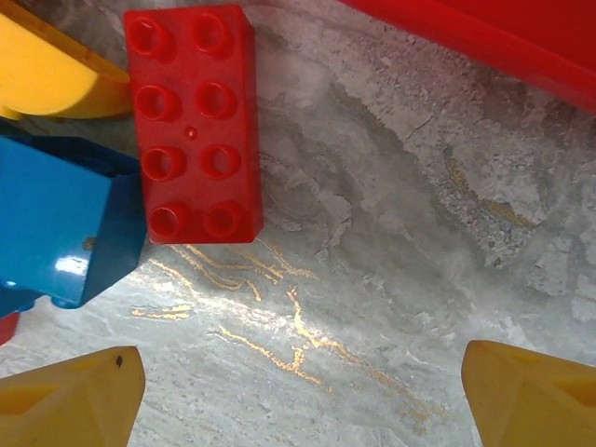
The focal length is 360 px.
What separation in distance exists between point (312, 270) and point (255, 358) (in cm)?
4.1

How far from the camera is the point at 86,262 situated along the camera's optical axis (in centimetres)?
9.6

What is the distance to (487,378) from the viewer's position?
0.082m

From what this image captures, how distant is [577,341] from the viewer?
4.95 inches

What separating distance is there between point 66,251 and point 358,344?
0.098 metres

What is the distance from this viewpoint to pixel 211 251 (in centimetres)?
12.7

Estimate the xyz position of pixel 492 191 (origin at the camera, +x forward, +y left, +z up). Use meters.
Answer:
(0.117, -0.062, 0.011)

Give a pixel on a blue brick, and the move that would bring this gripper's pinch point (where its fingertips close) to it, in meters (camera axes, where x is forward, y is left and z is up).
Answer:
[56, 223], offset (0.001, 0.065, 0.035)

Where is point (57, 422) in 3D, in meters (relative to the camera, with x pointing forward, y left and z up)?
(0.063, 0.042, -0.035)

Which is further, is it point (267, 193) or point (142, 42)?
point (267, 193)

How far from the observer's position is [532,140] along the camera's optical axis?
0.112m

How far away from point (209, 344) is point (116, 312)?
3.7cm

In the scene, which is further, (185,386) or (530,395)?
(185,386)

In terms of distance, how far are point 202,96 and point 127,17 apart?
28 millimetres

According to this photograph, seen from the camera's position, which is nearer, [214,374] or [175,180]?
[175,180]

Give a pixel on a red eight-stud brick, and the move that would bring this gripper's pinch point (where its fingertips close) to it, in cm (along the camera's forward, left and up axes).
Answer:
[194,121], offset (0.5, 3.0, 6.3)

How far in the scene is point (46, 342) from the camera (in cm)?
13.9

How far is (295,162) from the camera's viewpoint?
0.389ft

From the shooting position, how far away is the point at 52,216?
0.094m
